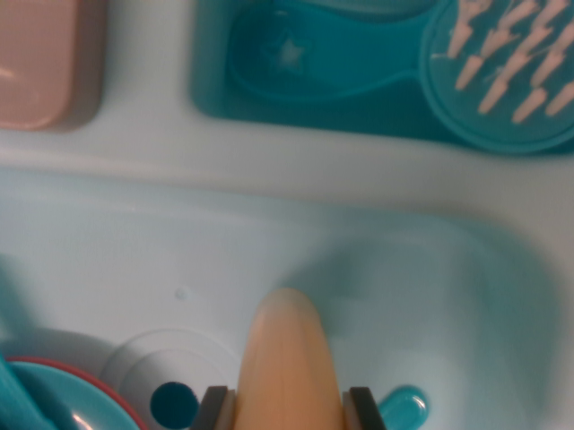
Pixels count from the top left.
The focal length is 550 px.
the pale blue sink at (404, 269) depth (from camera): 7.5 in
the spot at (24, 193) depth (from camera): 7.4 in
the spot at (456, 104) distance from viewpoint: 4.6 in
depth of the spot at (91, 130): 4.8 in
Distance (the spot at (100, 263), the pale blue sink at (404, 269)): 4.2 in
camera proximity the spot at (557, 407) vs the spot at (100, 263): The spot at (557, 407)
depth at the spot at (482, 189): 4.9 in
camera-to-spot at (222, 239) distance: 7.5 in
